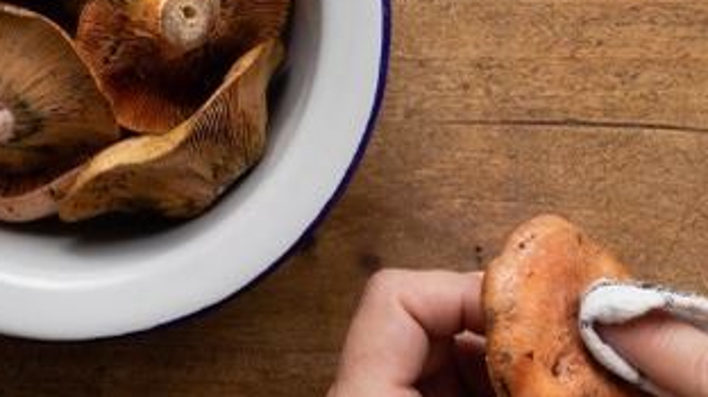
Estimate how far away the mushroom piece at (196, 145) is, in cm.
62.5
